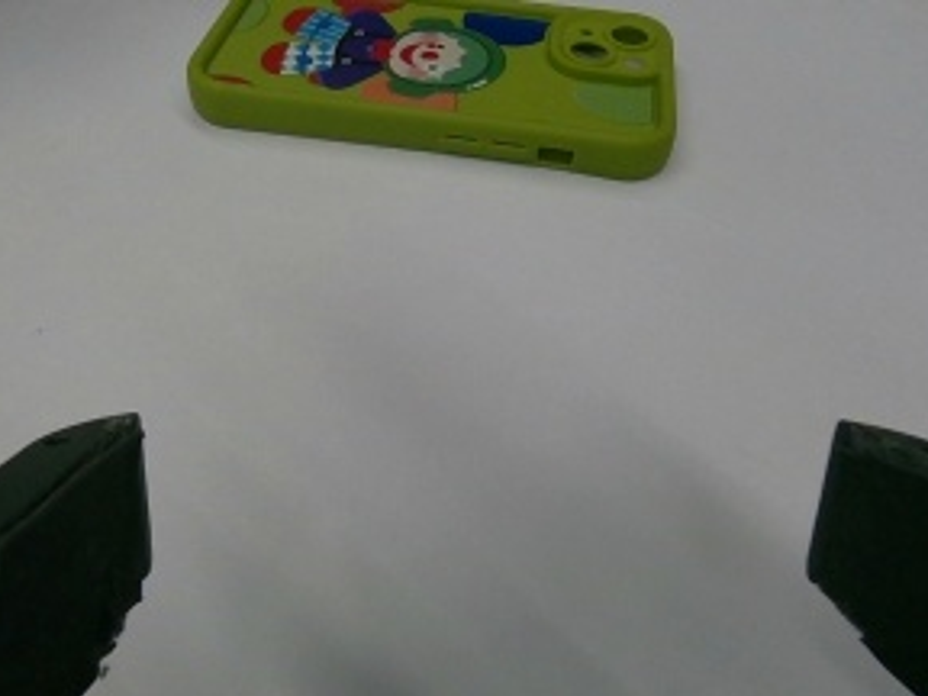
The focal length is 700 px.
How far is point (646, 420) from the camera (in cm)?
16.1
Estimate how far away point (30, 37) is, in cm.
25.2
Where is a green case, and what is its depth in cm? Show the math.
Position in the image: (488, 78)
Edge pixels: (205, 40), (674, 102)
Span in pixels = sqrt((674 - 205)^2 + (102 - 40)^2) = 473 px
True span: about 14.9 cm
Distance from the camera = focal length * true span / span in pixels = 700 * 14.9 / 473 = 22.1 cm
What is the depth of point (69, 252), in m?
0.190
